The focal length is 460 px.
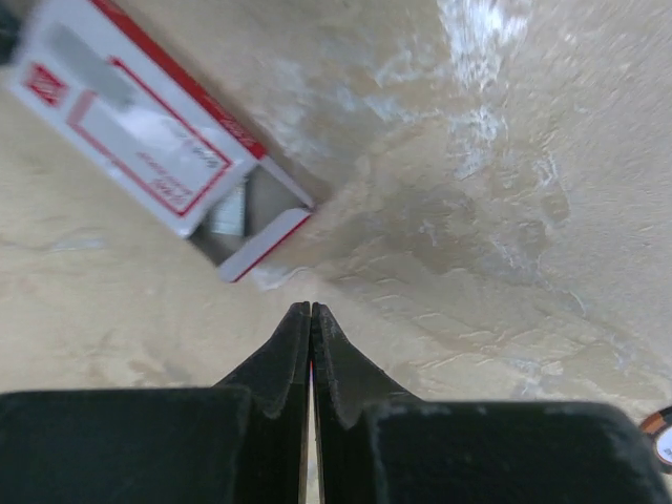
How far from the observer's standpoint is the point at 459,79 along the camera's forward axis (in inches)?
5.05

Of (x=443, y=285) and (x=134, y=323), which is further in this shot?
(x=134, y=323)

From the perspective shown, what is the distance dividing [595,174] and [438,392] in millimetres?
97

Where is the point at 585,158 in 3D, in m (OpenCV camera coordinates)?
(0.072, -0.027, 0.136)

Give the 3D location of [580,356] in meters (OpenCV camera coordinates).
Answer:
(0.089, 0.038, 0.170)

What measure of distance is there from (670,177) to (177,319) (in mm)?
173

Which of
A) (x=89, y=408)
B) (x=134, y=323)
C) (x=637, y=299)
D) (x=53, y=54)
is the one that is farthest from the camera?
(x=134, y=323)

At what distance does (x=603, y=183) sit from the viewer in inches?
5.46

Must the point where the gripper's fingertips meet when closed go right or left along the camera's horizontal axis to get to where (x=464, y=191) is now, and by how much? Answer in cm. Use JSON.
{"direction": "right", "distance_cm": 4.9}

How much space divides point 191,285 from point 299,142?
0.070 m

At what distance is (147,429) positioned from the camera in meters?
0.031

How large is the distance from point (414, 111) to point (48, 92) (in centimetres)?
10.5

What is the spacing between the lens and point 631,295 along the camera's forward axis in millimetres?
156

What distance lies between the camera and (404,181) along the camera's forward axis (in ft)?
0.471

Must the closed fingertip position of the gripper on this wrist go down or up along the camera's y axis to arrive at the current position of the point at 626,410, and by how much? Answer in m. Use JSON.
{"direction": "down", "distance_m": 0.033}

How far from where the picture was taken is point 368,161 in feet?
0.464

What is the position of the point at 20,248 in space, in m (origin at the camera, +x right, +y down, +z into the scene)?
(-0.122, -0.001, 0.169)

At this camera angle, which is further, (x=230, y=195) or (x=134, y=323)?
(x=134, y=323)

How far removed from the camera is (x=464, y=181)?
0.466 ft

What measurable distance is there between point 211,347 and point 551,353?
0.131 m

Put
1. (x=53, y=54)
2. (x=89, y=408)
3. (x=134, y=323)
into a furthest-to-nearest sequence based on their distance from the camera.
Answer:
1. (x=134, y=323)
2. (x=53, y=54)
3. (x=89, y=408)

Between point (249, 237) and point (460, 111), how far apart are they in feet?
0.240

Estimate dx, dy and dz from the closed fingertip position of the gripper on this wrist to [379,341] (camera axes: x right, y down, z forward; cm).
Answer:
(2.5, 0.6, 2.7)

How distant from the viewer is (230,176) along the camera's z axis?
13.6 cm

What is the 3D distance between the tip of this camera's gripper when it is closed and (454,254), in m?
0.056

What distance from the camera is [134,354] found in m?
0.190

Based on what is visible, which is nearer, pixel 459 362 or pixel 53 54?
pixel 53 54
